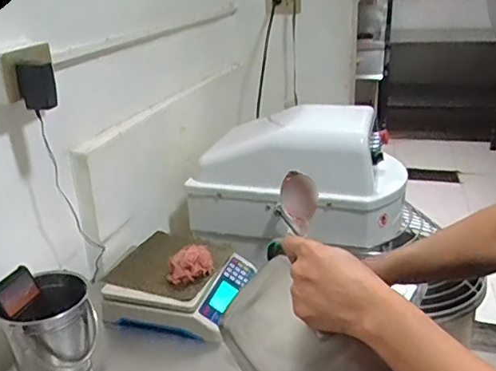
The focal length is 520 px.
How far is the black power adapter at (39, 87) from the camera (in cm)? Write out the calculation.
Opposite edges: (36, 64), (36, 111)
Real size ≈ 7.2 cm
Size in pixels = 111 − 64 = 47 px
Distance from the camera = focal length × real size / size in pixels = 520 × 7.2 / 47 = 79.7 cm
